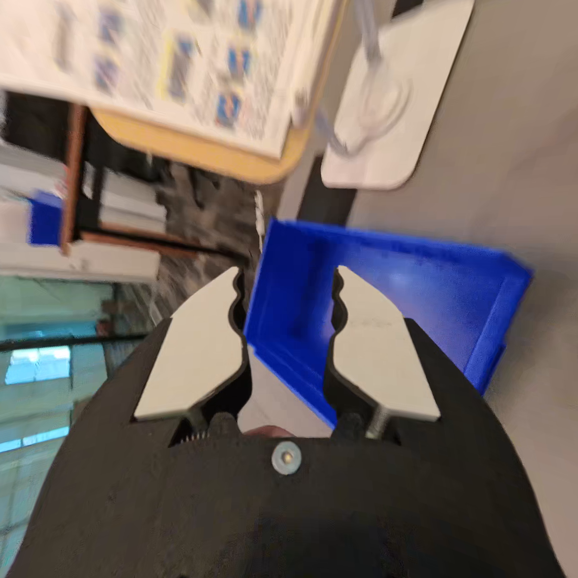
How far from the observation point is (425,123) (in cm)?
30.6

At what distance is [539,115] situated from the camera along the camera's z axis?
23.4cm

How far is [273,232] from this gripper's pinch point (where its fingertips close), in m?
0.240

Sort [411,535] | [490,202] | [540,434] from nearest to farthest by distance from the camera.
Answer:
1. [411,535]
2. [540,434]
3. [490,202]

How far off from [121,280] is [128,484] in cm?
425.2

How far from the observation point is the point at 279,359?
37.6cm

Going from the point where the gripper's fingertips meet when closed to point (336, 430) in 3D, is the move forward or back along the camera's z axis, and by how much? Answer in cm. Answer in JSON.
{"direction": "back", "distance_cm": 8.6}

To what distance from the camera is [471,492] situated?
47 millimetres

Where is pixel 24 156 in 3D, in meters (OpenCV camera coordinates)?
(-3.089, -1.553, 2.833)

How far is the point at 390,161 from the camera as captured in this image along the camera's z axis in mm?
337

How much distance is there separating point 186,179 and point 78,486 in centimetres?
365.2

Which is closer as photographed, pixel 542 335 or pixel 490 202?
pixel 542 335

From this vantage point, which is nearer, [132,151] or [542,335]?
[542,335]

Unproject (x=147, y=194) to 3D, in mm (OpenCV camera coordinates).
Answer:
(-2169, -1456, 3729)

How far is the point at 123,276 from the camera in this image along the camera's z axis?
354.8 cm

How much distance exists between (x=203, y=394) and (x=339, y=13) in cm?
33.0

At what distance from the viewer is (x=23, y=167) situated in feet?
9.355

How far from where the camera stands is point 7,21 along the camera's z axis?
0.901 feet

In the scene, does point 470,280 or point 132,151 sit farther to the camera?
point 132,151

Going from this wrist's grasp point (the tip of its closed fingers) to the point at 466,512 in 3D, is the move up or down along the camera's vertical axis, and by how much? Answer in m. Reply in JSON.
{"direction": "down", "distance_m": 0.049}

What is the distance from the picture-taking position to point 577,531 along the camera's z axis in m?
0.200

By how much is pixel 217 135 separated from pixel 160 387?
0.262 metres

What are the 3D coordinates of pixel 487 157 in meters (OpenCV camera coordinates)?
(0.214, -0.141, 0.261)

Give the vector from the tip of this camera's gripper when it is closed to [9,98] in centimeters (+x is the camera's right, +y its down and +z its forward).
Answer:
(-112.9, -75.9, 83.6)

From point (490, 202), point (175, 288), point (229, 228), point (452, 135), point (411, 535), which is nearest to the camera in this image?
point (411, 535)

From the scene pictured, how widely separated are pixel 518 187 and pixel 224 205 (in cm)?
230.1

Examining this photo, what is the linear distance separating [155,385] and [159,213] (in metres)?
3.984
